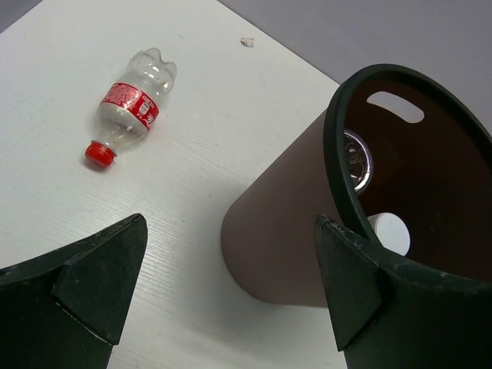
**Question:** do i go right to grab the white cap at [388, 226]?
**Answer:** yes

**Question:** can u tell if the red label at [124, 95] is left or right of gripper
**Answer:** left

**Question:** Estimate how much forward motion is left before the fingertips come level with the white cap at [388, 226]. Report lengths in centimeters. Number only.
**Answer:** 2.3

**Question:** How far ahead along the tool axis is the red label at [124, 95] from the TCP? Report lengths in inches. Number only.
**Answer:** 8.6

